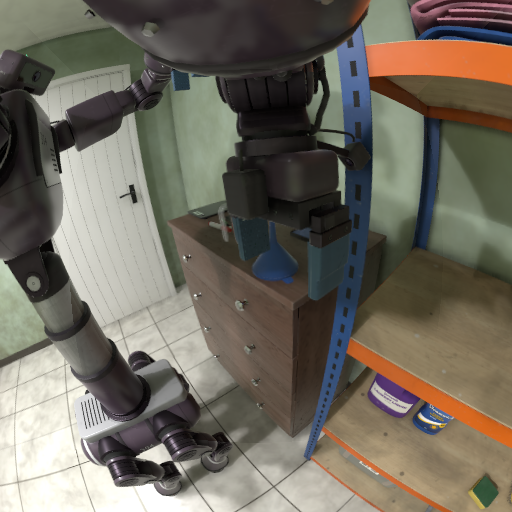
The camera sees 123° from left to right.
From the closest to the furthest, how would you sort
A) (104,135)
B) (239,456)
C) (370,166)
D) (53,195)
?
1. (370,166)
2. (53,195)
3. (104,135)
4. (239,456)

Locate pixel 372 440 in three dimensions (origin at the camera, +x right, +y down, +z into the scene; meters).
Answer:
(0.340, 0.539, 0.488)

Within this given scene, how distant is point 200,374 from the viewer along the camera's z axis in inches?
53.12

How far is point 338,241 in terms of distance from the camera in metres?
0.175

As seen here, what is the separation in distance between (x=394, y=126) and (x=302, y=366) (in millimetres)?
752

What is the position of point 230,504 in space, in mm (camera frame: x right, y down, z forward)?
(-113, 1106, 637)

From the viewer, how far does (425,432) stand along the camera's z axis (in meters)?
0.445

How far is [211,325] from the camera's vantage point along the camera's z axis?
111.6cm

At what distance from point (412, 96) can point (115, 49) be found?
2.079 metres

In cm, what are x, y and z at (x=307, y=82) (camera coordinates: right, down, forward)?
(3.8, -12.6, 13.8)

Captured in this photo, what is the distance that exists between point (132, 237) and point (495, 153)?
83.27 inches

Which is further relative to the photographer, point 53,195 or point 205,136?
point 205,136

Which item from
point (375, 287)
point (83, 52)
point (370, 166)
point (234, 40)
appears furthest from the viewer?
point (83, 52)

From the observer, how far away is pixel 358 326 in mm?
387

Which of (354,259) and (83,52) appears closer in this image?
(354,259)

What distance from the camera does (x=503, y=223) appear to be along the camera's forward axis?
0.370 meters

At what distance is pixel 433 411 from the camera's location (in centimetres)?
41.8

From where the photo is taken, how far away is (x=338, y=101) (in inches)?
25.12

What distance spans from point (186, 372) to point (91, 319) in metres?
1.073

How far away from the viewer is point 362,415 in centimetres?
57.1

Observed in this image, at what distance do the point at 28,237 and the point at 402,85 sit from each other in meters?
0.696

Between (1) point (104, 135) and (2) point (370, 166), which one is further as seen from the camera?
(1) point (104, 135)

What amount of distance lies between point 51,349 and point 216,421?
1.696 meters
